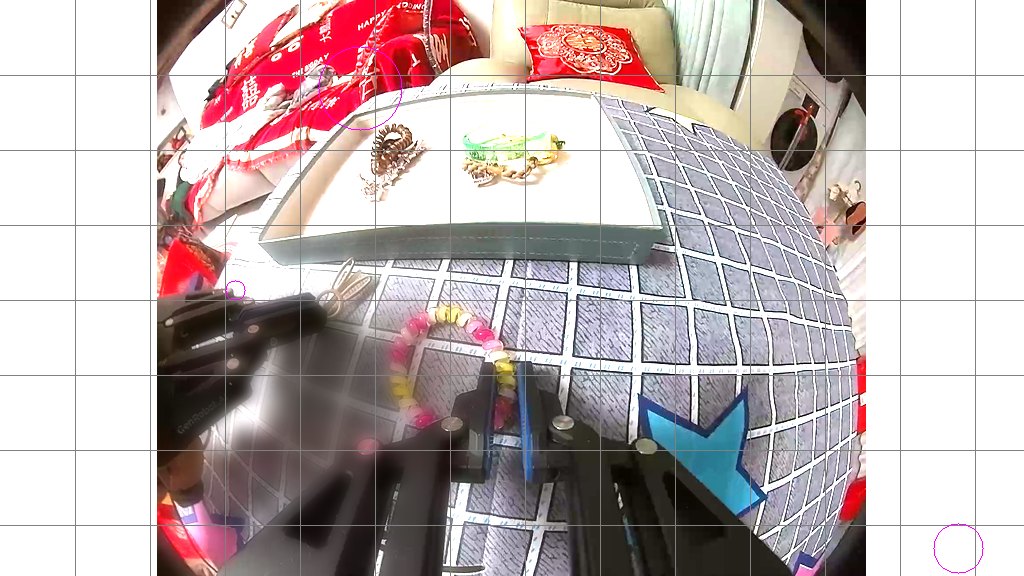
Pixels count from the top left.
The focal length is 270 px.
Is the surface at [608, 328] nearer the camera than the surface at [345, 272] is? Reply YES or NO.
YES

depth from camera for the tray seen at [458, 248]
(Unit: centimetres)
~15.2 centimeters

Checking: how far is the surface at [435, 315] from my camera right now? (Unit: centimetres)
~14.8 centimeters

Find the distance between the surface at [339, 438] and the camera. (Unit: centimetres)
~11.8 centimeters

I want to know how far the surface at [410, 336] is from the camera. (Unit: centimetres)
~14.2 centimeters

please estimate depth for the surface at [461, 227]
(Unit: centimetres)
~13.6 centimeters

